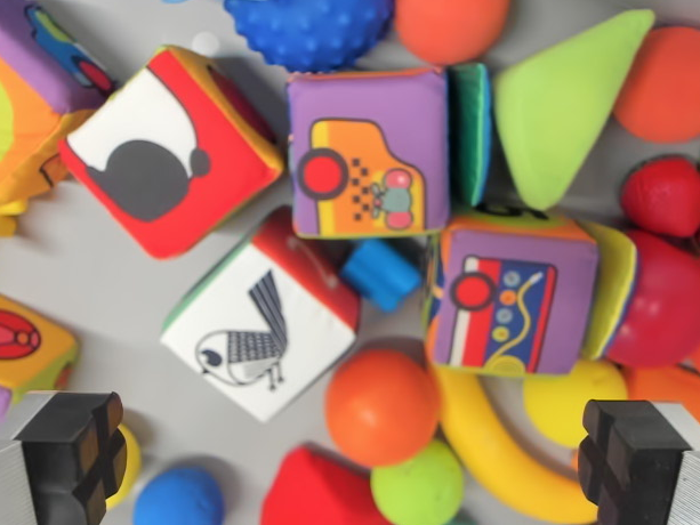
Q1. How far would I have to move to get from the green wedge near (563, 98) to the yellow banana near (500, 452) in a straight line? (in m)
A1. 0.228 metres

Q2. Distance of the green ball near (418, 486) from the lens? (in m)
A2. 0.367 metres

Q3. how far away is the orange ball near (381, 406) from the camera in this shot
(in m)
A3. 0.340 metres

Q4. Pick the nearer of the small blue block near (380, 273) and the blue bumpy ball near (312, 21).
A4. The blue bumpy ball

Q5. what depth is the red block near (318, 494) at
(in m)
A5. 0.396 metres

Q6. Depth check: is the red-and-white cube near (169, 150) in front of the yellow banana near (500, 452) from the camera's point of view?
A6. Yes

